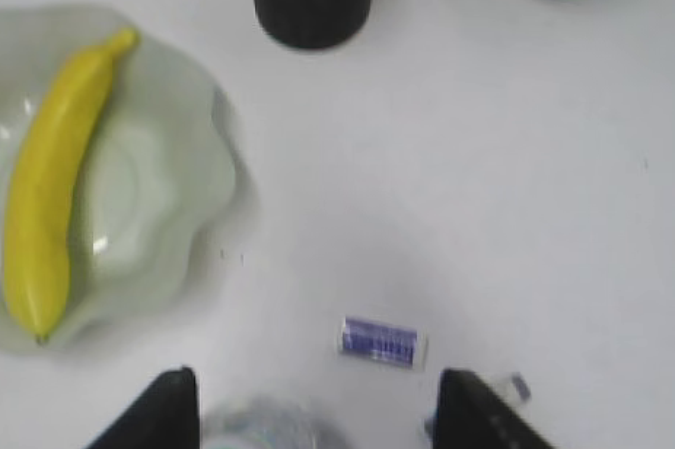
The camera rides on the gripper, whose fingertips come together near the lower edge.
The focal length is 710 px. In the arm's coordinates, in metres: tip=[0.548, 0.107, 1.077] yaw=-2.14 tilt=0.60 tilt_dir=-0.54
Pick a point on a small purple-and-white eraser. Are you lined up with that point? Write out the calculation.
Small purple-and-white eraser: pixel (385, 340)
Where the gripper would land if lowered vertically: (316, 409)
Gap right in the picture ≈ 0.041 m
Gap up in the picture ≈ 0.039 m
Picture right, in the arm's axes = (cos(yaw), sin(yaw)) = (cos(-2.14), sin(-2.14)) = (-0.539, -0.842)
Picture up, in the arm's axes = (-sin(yaw), cos(yaw)) = (0.842, -0.539)
Move = gap right * picture right + gap up * picture up = 0.041 * (-0.539, -0.842) + 0.039 * (0.842, -0.539) = (0.011, -0.056) m
New position = tip + move = (0.548, 0.107) + (0.011, -0.056) = (0.559, 0.051) m
Length of the move = sqrt(0.011^2 + (-0.056)^2) = 0.057 m
Lined up (within 0.02 m)? 0.057 >= 0.02, so no
